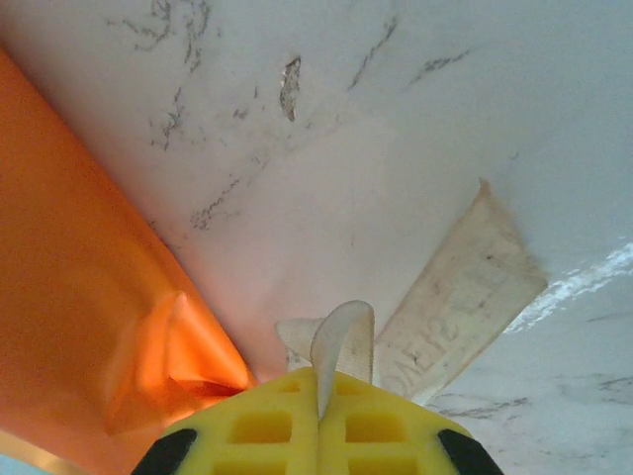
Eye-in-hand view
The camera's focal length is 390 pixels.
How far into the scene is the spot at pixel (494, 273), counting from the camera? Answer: Close to 9.3cm.
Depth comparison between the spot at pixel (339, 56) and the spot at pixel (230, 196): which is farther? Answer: The spot at pixel (230, 196) is farther.
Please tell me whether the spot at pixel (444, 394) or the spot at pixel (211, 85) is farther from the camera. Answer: That's the spot at pixel (444, 394).
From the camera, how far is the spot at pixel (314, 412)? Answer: The depth is 7.0cm.
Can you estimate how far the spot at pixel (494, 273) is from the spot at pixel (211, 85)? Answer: Around 8.5cm.
